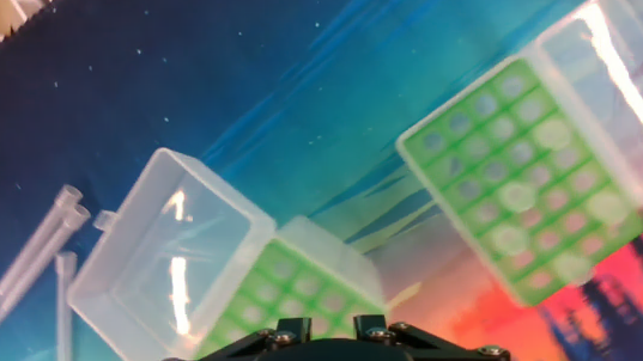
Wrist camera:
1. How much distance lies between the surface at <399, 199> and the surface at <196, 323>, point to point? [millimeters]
195
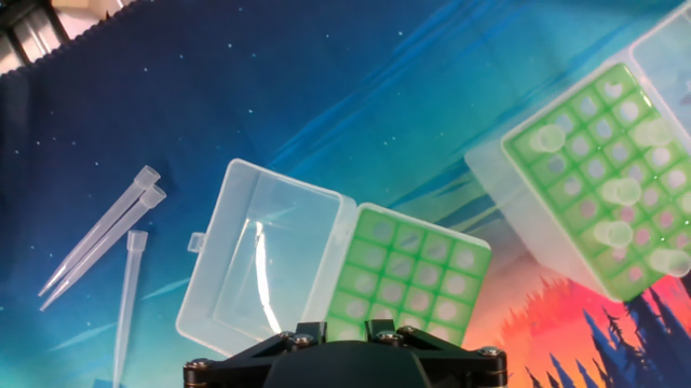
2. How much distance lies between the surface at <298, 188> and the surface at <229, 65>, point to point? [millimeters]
122
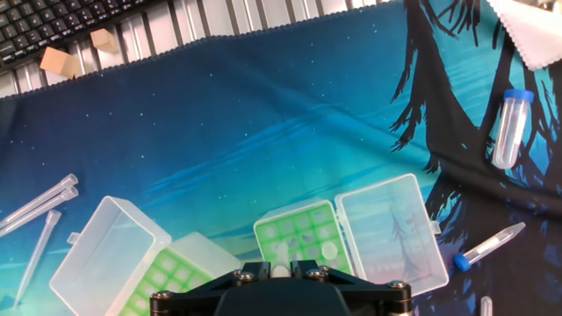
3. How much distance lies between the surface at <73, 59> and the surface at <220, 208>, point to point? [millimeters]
288
